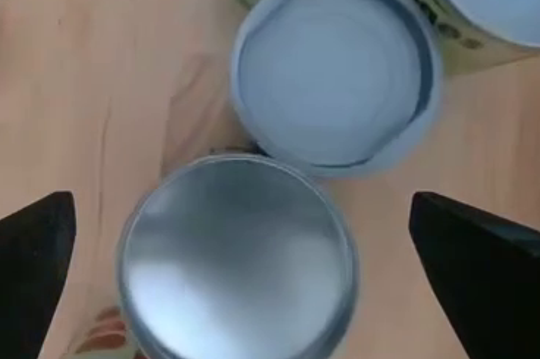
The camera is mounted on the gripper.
Moving from the grey-blue-topped can at (333,69) to the silver-topped can at (235,263), does the horizontal pixel coordinate increase?
=> no
Taking the top-left corner as the origin, which would have the maximum y pixel coordinate, the grey-blue-topped can at (333,69) or the silver-topped can at (235,263)?
=> the silver-topped can
If the grey-blue-topped can at (333,69) started tipping sideways toward the silver-topped can at (235,263), which side of the grey-blue-topped can at (333,69), left or right as the camera sees it, would need a brace?
=> left
